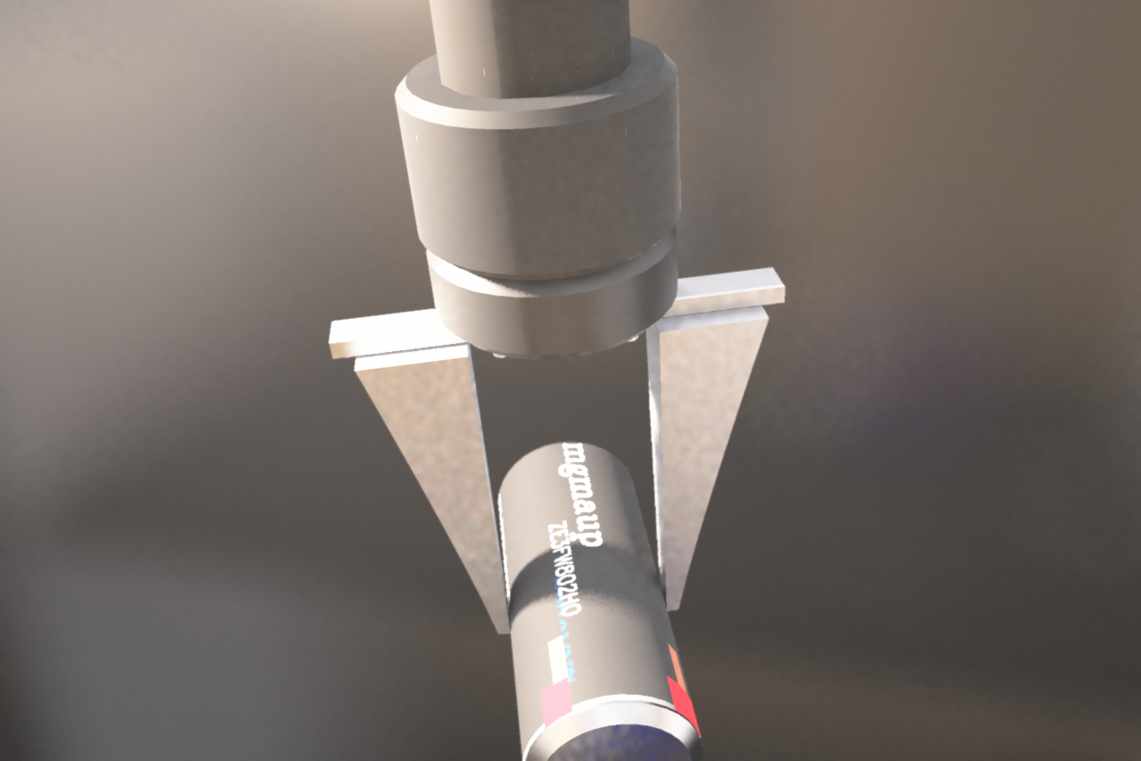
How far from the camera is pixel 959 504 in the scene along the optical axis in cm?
55.5

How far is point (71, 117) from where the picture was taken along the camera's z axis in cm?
57.0

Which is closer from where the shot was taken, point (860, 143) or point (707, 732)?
point (860, 143)

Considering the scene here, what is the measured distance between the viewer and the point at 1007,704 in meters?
0.602

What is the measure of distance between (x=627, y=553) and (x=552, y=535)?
0.026 m

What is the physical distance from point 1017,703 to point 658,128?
0.477 m

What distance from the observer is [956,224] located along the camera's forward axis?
0.494 metres

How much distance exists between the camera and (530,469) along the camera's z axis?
401 millimetres

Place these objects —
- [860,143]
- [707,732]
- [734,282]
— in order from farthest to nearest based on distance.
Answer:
[707,732] → [860,143] → [734,282]

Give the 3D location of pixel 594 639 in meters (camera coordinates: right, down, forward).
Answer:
(0.007, 0.077, 0.323)

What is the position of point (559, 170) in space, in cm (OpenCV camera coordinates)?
(-0.3, -4.8, 24.6)

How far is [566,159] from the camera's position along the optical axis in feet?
0.804

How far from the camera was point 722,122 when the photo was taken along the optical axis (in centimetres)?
49.7

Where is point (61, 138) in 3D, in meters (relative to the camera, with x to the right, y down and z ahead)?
(-0.271, -0.129, 0.577)

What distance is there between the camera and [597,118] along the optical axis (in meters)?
0.242

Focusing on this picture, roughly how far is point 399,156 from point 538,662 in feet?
0.981

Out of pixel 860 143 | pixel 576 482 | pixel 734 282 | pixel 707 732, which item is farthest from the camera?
pixel 707 732

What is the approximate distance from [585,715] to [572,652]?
0.075ft

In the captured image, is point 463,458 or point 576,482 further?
point 576,482

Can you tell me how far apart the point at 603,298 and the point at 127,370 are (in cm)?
45.5

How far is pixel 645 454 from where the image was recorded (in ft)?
1.913

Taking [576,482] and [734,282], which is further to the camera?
[576,482]

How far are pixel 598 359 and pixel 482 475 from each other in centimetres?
25.0
